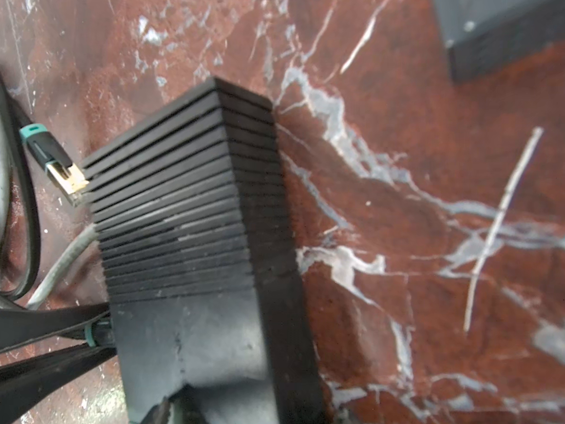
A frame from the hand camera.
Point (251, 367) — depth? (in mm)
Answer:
Roughly 79 mm
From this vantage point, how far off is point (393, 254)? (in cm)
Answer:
Roughly 8.8 cm
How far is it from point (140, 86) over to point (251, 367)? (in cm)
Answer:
Roughly 11.5 cm
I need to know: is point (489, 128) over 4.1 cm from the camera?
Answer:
Yes
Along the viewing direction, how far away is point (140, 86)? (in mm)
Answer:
Roughly 134 mm
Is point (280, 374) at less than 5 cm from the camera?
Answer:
No
